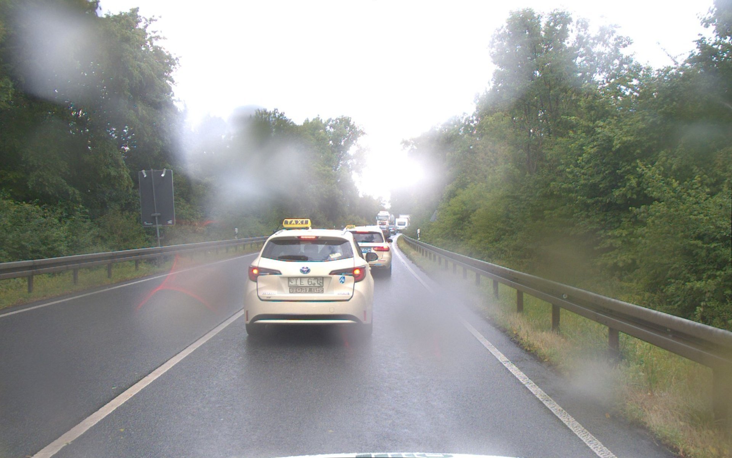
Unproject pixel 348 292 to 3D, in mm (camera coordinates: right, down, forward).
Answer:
(-297, 802, 7664)

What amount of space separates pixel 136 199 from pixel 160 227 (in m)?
4.29

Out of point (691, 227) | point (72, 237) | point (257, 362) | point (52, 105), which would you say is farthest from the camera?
point (52, 105)

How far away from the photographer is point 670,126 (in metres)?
13.8

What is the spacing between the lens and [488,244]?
26.4 metres

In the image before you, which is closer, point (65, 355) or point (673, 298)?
point (65, 355)

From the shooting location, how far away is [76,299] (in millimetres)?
12680

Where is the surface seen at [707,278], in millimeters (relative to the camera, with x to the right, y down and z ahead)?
(5628, 846, 10324)

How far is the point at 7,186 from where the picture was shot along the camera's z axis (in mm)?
21340

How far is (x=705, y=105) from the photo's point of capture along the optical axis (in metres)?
13.5

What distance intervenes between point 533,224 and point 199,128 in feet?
100

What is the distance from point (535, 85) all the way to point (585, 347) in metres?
14.7

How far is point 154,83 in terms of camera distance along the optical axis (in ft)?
81.1

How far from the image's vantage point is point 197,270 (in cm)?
2081

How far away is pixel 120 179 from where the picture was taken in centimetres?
2255

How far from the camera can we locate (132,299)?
12823mm

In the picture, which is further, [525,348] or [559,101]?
[559,101]

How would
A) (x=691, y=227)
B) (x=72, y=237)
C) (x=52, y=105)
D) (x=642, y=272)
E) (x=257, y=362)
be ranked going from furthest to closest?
(x=52, y=105) → (x=72, y=237) → (x=642, y=272) → (x=691, y=227) → (x=257, y=362)

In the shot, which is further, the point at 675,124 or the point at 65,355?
the point at 675,124

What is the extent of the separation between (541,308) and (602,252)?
20.1 feet

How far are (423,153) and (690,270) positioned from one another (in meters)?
49.6

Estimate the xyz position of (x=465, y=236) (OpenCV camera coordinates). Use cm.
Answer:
(478, 56, 3146)

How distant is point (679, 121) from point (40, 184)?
18632mm
